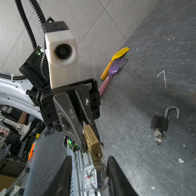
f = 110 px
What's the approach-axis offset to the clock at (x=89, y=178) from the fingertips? Still 0.12 metres.
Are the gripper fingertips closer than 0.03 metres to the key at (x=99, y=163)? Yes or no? Yes.
